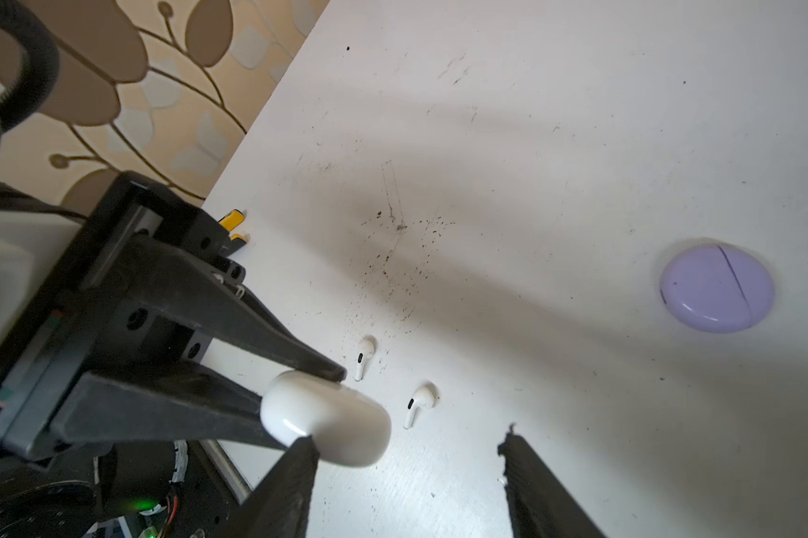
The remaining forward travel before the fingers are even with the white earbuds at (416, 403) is 12 centimetres.
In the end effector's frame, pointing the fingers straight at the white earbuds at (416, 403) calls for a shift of 1 centimetre right and 11 centimetres down.
